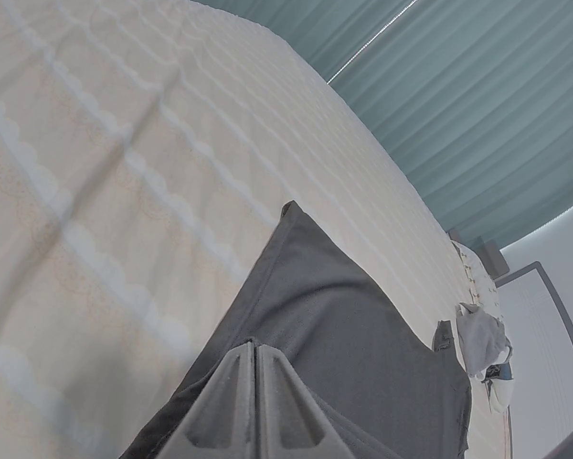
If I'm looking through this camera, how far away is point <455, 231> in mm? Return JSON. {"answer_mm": 1630}
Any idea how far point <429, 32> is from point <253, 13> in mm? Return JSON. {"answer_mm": 1097}
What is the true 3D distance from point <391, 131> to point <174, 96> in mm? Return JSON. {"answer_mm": 1547}
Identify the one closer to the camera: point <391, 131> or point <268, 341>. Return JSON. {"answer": "point <268, 341>"}
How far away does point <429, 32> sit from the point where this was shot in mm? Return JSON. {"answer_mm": 1093}
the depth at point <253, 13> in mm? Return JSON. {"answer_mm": 1300}
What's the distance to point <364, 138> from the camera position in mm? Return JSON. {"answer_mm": 911}
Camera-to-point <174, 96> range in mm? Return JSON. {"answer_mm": 247}
